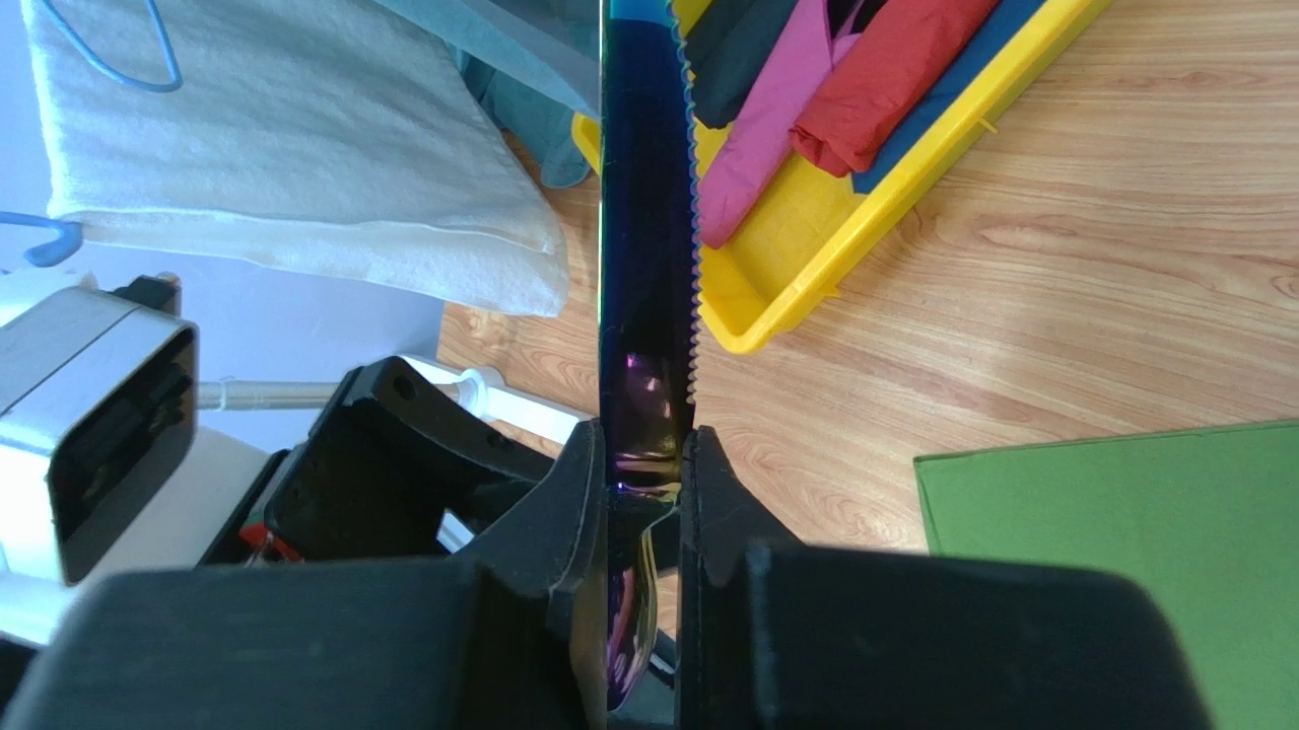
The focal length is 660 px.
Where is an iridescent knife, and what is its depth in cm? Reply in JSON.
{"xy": [646, 148], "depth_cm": 10.1}
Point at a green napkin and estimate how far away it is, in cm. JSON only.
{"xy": [1165, 508], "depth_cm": 31.2}
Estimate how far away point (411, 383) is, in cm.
19.1
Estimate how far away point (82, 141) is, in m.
0.346
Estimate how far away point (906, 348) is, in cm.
39.8
